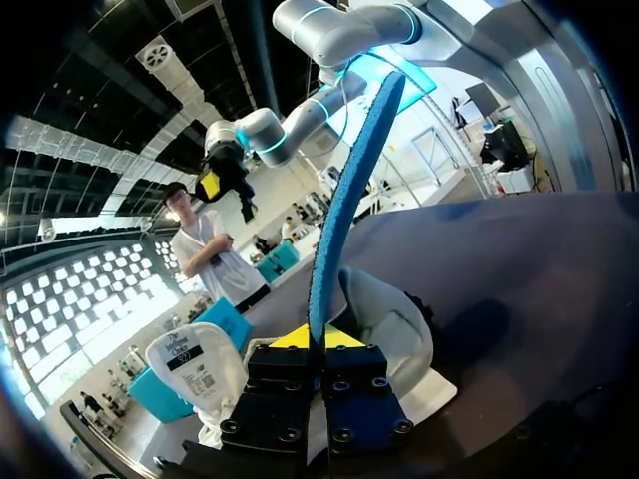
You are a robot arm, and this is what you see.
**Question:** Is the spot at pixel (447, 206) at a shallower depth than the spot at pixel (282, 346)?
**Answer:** No

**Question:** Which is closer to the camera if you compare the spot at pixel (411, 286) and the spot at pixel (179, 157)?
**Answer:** The spot at pixel (411, 286)

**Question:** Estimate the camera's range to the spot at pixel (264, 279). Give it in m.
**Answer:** 1.387 m

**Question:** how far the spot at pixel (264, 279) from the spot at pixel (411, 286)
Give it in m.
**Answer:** 1.232 m

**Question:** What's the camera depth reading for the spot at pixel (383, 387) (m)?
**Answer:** 0.062 m

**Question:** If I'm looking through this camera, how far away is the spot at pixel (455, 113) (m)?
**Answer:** 1.929 m

